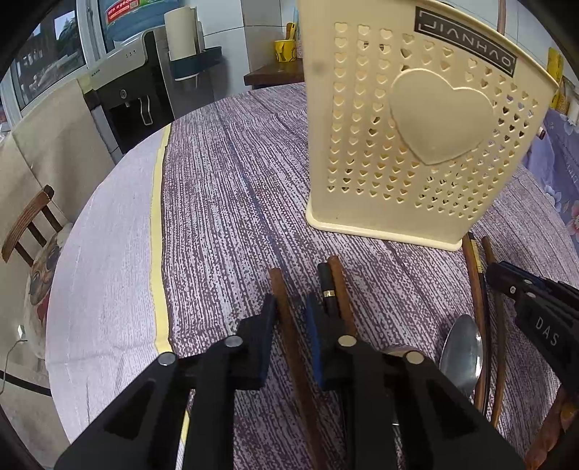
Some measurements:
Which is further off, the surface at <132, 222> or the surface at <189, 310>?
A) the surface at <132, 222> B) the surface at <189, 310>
A
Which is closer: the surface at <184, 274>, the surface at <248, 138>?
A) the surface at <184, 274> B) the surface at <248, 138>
A
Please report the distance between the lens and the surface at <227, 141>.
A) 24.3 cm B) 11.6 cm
A
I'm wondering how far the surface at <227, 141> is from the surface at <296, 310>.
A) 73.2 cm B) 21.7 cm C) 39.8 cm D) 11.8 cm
B
